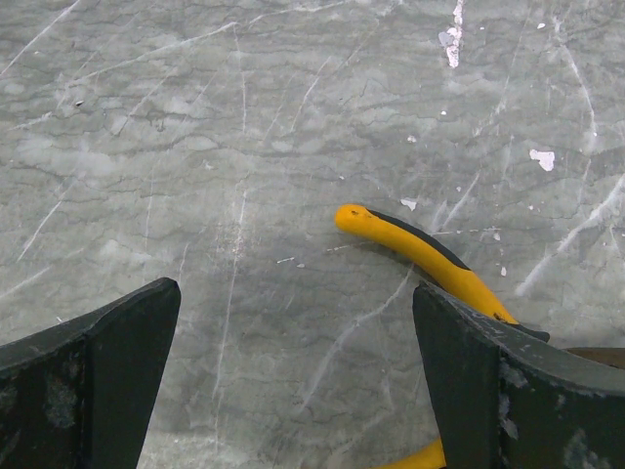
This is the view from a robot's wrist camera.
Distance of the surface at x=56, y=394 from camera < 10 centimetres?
Yes.
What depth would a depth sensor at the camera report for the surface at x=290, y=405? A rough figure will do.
About 16 centimetres.
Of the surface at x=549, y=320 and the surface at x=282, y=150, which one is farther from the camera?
The surface at x=282, y=150.
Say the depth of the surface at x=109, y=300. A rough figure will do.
About 18 centimetres.
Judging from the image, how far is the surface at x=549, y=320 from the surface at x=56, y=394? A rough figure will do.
About 18 centimetres.
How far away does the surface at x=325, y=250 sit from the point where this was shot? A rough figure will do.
About 19 centimetres.
